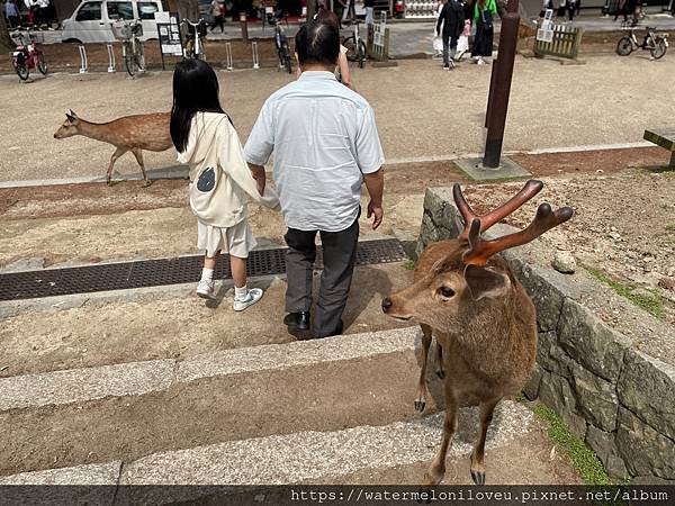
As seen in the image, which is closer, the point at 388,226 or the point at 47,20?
the point at 388,226

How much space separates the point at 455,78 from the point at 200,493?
12.6m

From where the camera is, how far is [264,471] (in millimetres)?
2451

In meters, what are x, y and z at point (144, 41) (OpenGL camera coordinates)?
(-7.06, 7.76, -18.92)

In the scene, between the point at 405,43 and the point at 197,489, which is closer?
the point at 197,489

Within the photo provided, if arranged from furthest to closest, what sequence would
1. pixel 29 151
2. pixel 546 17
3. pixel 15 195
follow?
pixel 546 17 → pixel 29 151 → pixel 15 195

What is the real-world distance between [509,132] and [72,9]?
2306cm

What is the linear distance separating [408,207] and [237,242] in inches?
105

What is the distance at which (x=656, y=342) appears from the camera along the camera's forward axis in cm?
232

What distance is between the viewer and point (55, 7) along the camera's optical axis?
2423cm

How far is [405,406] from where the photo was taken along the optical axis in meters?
2.99

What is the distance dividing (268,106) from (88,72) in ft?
46.8

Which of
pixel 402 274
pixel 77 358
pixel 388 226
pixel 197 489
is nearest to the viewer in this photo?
pixel 197 489

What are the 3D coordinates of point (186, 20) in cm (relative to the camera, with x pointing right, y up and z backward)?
(-456, 701, -1559)

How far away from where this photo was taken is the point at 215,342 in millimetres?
3709

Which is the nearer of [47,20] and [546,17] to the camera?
[546,17]

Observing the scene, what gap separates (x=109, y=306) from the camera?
4.14 metres

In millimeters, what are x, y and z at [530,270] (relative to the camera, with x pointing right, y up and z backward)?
(1105, -100, -2961)

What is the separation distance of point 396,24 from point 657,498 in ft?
78.9

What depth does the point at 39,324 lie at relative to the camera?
12.8 feet

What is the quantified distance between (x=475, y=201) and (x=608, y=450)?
2.18 metres

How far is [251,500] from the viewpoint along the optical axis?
7.68 feet

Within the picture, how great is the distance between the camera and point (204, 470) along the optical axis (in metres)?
2.45
